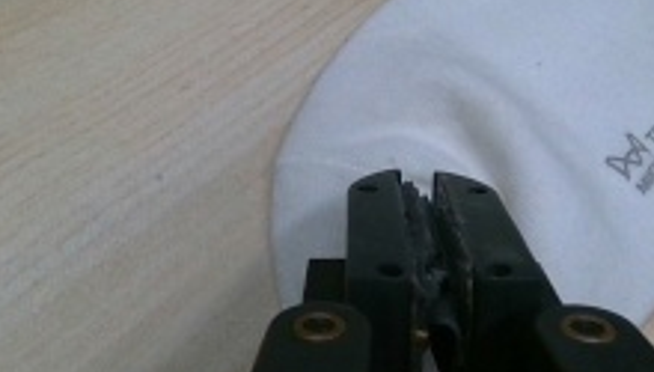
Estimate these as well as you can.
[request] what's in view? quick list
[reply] black gripper, white fabric-like item with a grey logo, light wood-grain surface
[request] How much farther away does point (616,63) sit than point (117,275)?
[reply] Depth difference is 3.3 cm.
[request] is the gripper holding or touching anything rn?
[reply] Nothing is visibly held between the jaws, though they're over the white item and I can't tell if they're touching it.
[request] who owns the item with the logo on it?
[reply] Can't tell who owns it from the photo.
